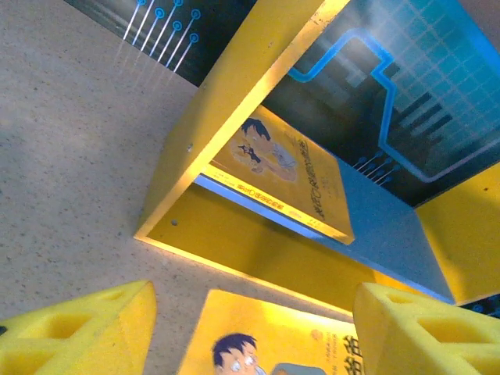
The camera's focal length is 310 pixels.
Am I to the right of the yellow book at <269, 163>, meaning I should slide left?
No

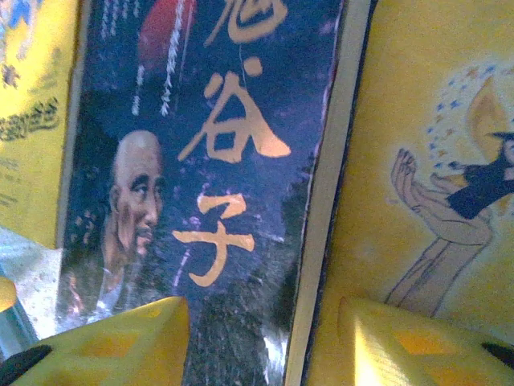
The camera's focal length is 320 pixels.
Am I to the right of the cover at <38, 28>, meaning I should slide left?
Yes

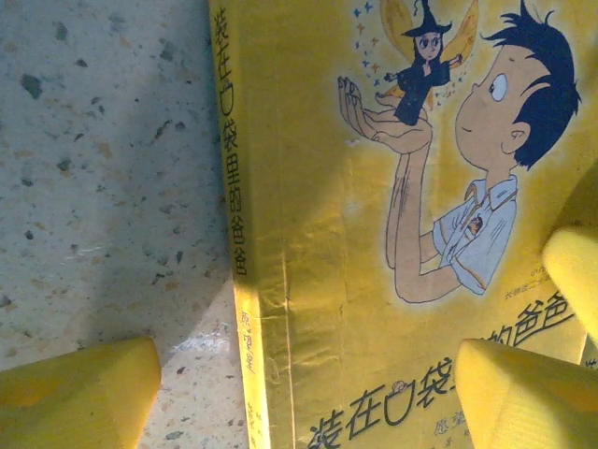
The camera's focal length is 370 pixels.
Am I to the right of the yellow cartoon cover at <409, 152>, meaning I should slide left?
No

